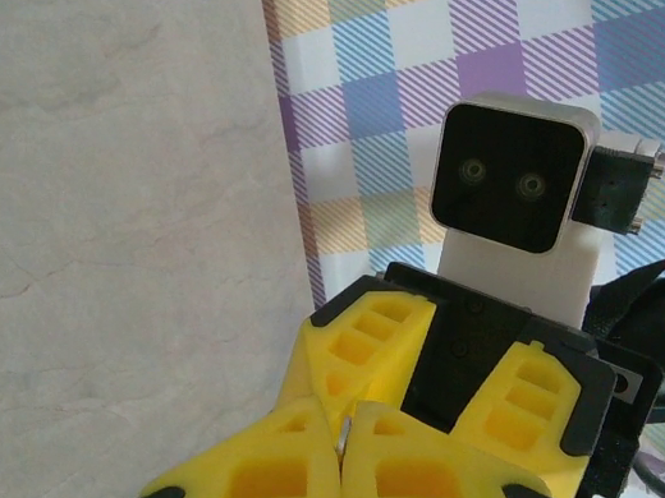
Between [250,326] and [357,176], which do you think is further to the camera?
[357,176]

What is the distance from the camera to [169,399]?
47.5 centimetres

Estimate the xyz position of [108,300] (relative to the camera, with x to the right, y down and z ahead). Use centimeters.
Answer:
(-18.7, 4.3, 42.0)

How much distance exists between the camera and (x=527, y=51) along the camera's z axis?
0.67 metres

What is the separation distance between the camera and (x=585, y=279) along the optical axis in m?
0.16

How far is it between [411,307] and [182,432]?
41.1 cm

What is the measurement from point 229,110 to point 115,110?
18.6 cm

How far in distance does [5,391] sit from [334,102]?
0.59 meters

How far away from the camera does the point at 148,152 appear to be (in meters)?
0.48

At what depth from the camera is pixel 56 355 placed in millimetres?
372

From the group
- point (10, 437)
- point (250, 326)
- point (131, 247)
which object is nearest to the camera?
point (10, 437)

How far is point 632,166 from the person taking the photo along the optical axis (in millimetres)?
136

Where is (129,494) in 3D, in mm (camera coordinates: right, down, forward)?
(-169, 205, 420)

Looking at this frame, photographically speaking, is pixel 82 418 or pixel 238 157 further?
pixel 238 157

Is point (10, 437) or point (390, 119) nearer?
point (10, 437)

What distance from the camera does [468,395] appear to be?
0.16m

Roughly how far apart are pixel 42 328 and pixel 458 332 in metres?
0.32

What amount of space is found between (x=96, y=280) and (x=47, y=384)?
88mm

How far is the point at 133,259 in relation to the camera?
0.45m

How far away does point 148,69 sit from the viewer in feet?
1.60

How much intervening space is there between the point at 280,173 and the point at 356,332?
0.61 meters

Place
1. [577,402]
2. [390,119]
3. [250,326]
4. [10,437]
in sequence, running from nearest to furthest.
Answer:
[577,402]
[10,437]
[250,326]
[390,119]

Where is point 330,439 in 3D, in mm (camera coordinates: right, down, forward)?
(0, 28, 75)
